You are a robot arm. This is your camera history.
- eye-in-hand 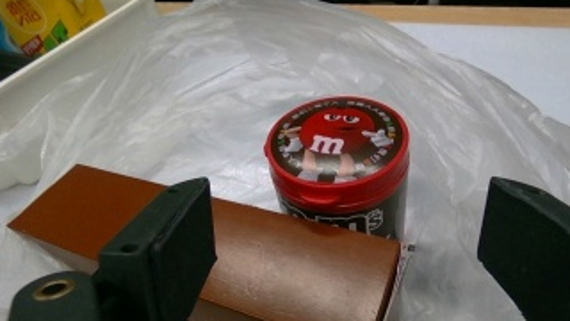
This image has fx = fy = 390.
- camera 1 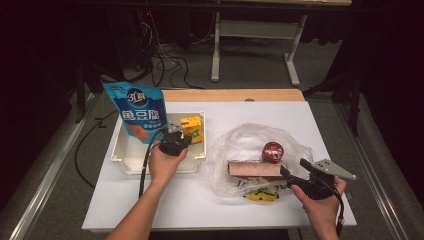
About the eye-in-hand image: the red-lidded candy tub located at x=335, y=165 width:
6 cm
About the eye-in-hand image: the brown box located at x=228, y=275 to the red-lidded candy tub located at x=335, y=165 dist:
6 cm
